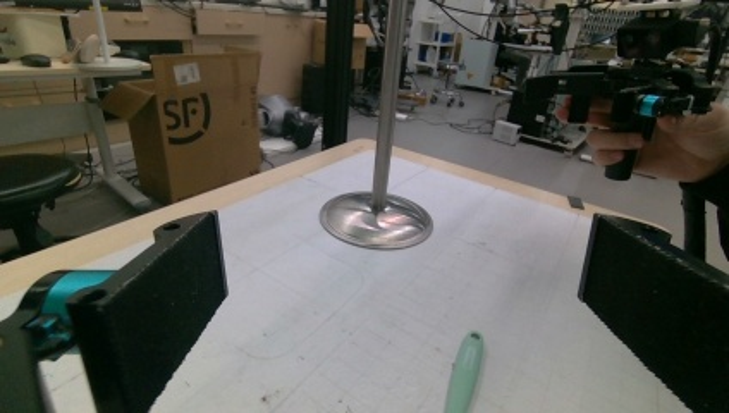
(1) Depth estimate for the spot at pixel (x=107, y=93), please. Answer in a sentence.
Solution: Judging by eye, the spot at pixel (x=107, y=93) is 1.67 metres from the camera.
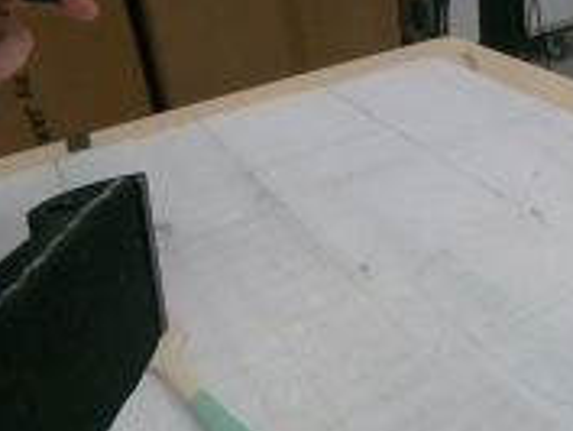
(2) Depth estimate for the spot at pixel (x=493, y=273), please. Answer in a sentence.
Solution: Judging by eye, the spot at pixel (x=493, y=273) is 0.39 metres from the camera.
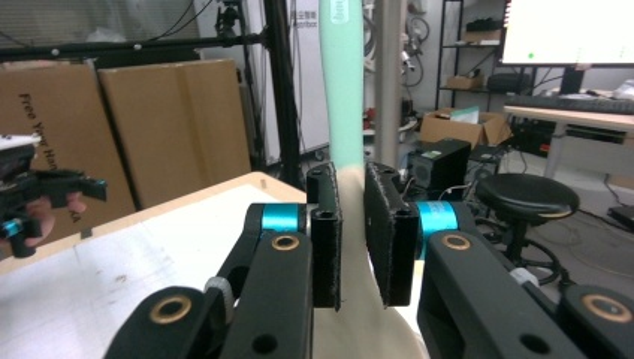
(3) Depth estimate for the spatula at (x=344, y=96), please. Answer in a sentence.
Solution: Judging by eye, the spatula at (x=344, y=96) is 0.10 metres from the camera.
